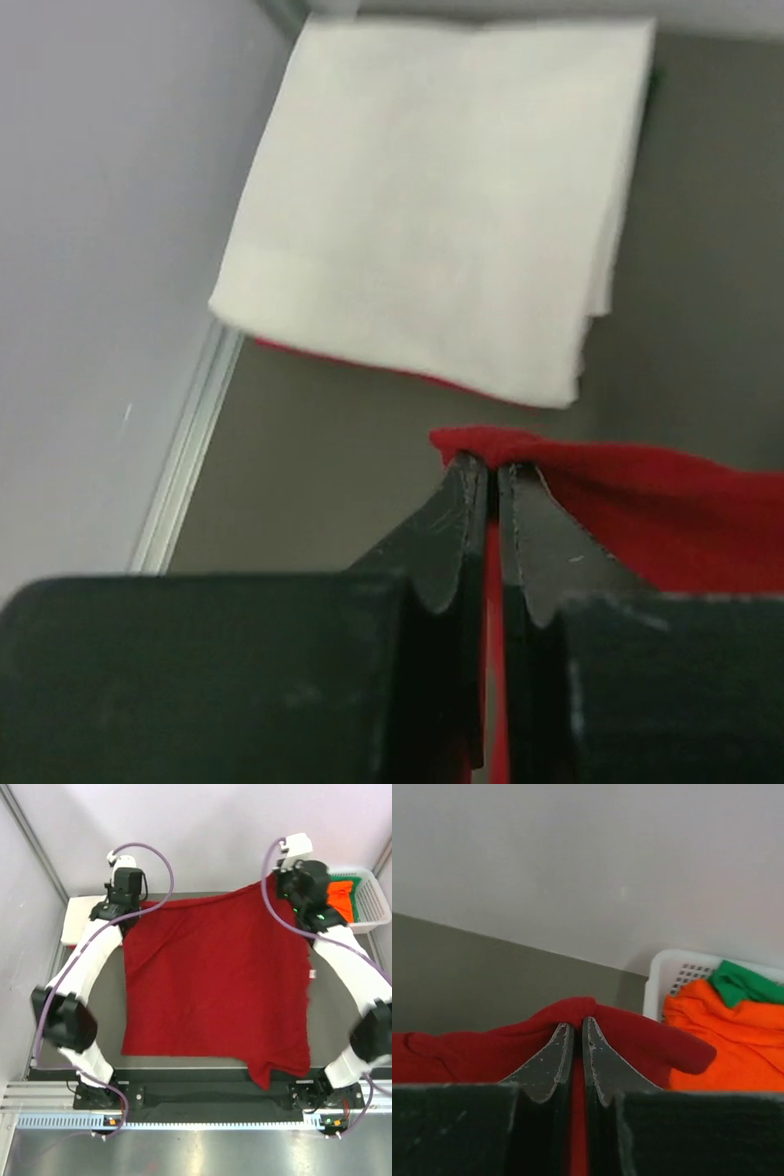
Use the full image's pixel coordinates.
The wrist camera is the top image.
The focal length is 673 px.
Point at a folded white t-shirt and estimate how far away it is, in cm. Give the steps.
Pixel: (438, 199)
Endpoints: (393, 369), (478, 27)
Size in the image = sqrt((478 - 393)^2 + (369 - 27)^2) = 352 px
Physical size ≈ 22.0 cm
Distance from the camera = focal length * physical size / size in the image = 673 * 22.0 / 352 = 42.1 cm
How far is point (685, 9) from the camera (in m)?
0.412
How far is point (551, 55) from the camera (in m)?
0.397
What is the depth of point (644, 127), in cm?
41.0
